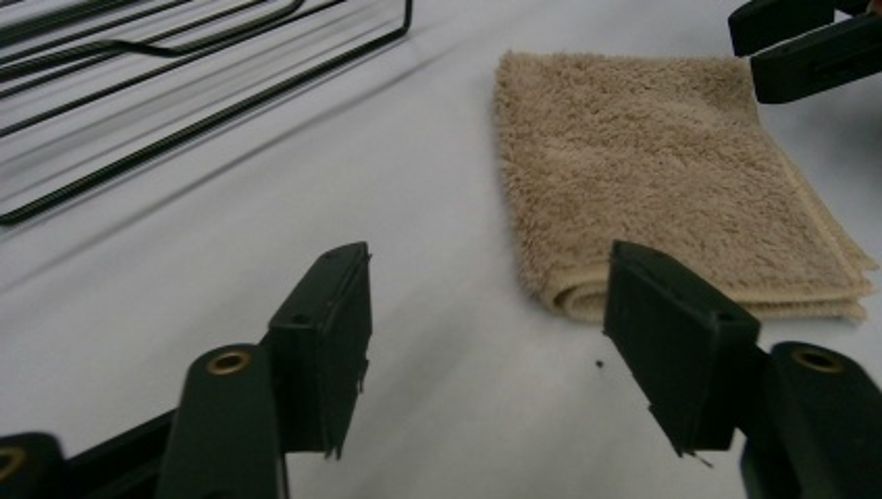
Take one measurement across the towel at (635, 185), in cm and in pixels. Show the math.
Physical span ≈ 12.8 cm
Edge pixels: (502, 186), (808, 184)
Span in pixels = √((808 - 502)² + (186 - 184)²) = 306 px
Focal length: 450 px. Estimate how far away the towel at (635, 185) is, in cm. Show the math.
Depth = focal length · physical span / span in pixels = 450 · 12.8 / 306 = 18.8 cm
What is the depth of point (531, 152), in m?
0.189
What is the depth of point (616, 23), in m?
0.266
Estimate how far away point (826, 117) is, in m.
0.233
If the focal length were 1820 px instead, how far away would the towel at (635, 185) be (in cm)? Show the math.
Depth = focal length · physical span / span in pixels = 1820 · 12.8 / 306 = 76.1 cm
